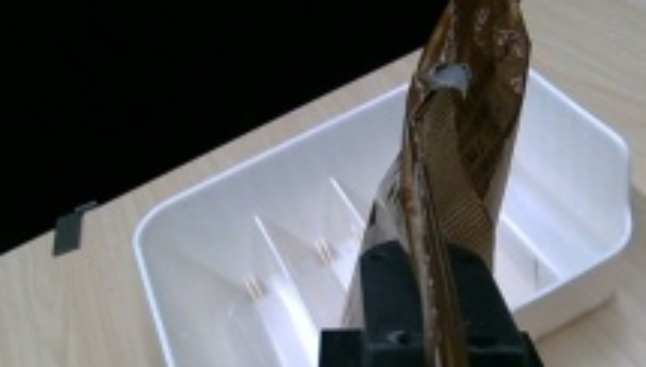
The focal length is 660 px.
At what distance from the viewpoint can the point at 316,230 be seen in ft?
1.354

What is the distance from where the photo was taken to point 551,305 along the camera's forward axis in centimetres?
31.4

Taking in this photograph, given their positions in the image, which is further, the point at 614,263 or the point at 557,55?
the point at 557,55

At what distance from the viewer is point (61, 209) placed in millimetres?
1245

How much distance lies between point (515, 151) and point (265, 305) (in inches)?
7.29

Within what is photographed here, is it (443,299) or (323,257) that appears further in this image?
(323,257)

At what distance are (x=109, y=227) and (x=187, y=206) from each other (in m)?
0.182

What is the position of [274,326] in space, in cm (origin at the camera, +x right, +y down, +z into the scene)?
(-2.9, 8.8, 39.8)

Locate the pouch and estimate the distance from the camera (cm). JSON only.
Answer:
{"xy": [461, 109], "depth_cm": 10.7}

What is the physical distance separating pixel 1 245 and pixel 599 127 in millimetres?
1195

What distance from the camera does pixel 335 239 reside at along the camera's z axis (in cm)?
42.2

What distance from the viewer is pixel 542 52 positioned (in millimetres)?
533

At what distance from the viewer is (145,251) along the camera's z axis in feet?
1.152

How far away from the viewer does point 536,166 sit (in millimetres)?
394

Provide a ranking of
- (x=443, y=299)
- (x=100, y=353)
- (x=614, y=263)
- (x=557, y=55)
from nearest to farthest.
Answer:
(x=443, y=299) → (x=614, y=263) → (x=100, y=353) → (x=557, y=55)

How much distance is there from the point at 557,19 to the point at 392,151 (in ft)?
0.837

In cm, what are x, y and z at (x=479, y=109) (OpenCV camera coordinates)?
(2.6, -1.2, 11.0)

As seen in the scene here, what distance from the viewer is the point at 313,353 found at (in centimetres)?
37.2
